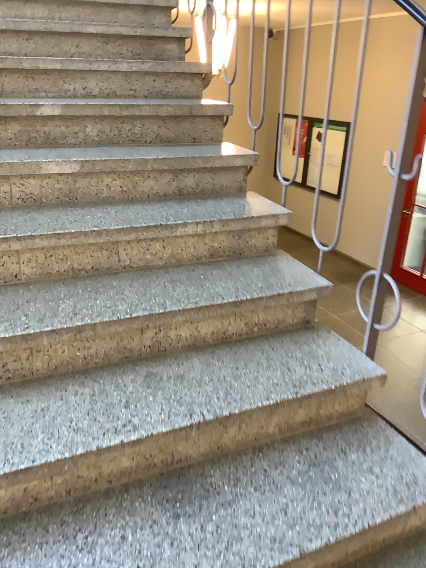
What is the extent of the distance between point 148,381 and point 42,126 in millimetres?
1202

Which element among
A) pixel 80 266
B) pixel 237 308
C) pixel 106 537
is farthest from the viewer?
pixel 80 266

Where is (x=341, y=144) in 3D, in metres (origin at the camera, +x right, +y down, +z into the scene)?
(0.41, -0.42, 1.48)

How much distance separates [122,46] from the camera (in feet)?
7.74

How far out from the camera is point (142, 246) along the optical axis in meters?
1.60

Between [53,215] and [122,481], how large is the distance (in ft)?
2.97

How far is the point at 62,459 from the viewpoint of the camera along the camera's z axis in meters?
1.07

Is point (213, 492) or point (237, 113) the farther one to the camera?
point (237, 113)

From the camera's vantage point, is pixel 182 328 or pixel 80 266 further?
pixel 80 266

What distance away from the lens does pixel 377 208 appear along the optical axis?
1.39 meters

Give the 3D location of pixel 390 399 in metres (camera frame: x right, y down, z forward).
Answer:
(1.50, 1.02, 3.97)

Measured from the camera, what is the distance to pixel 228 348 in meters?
1.51

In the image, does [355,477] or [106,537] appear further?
[355,477]

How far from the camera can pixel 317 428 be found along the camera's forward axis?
1.38 m

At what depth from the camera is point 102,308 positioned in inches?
53.7

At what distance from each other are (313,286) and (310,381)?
37 centimetres

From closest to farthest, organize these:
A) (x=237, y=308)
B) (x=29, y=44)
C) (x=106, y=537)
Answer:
(x=106, y=537) → (x=237, y=308) → (x=29, y=44)

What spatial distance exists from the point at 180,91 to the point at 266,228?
0.96m

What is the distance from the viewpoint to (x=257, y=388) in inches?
51.3

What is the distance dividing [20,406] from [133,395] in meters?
0.29

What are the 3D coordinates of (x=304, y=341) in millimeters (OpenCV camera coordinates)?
(303, 211, 1562)

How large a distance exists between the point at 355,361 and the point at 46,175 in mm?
1229

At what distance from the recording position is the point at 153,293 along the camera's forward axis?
1469mm
